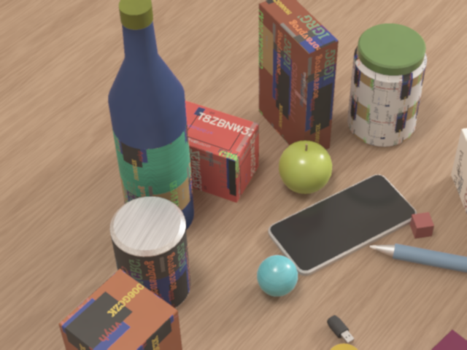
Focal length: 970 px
Question: How far away from the viewer does the cube seen at 422,225 sit (m)?
Answer: 1.057 m

Question: The jar seen at 386,84 — depth (m)?
Answer: 1.078 m

Question: How far into the scene is pixel 154,273, counting from the camera (m)?
Answer: 0.952 m

Question: Which object lies further away from the lens, pixel 194,238 or the can seen at 153,246?
Answer: Pixel 194,238

Question: What's the depth of pixel 399,97 in this frame (m)?
Answer: 1.093 m

